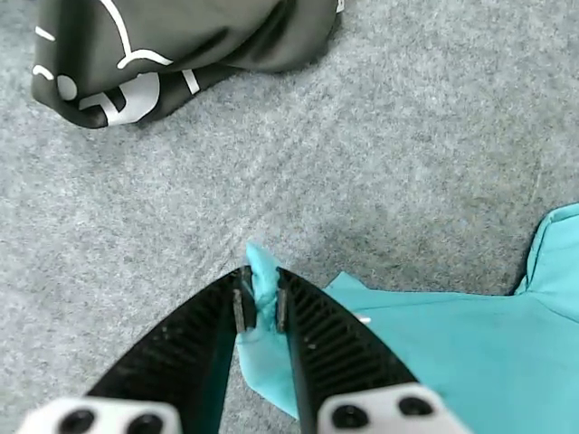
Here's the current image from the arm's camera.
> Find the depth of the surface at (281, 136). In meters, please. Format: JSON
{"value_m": 0.216}
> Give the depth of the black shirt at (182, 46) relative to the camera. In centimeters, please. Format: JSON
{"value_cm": 17.0}
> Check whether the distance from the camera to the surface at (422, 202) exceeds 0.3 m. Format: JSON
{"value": false}
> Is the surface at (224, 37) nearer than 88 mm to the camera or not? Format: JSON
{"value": false}
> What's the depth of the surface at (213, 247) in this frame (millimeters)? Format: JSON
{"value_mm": 219}
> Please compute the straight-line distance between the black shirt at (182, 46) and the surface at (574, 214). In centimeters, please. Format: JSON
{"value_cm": 21.7}
